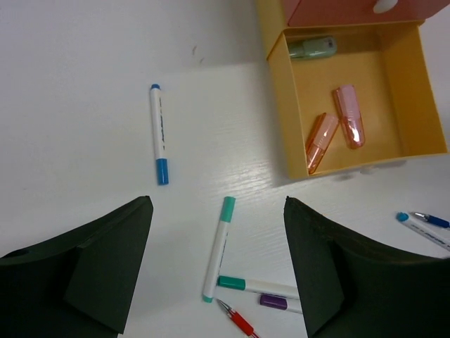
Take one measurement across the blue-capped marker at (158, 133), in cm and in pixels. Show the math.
True size ≈ 12.3 cm
Edge pixels: (154, 84), (163, 185)
Size in pixels = √((163 − 154)² + (185 − 84)²) = 101 px
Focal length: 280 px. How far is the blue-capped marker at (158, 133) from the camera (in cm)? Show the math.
Depth = focal length × true size ÷ size in pixels = 280 × 12.3 ÷ 101 = 34.1 cm
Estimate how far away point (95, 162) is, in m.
0.318
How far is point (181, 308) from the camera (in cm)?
31.0
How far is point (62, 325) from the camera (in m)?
0.074
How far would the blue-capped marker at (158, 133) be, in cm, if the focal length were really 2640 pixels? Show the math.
Depth = focal length × true size ÷ size in pixels = 2640 × 12.3 ÷ 101 = 321.5 cm
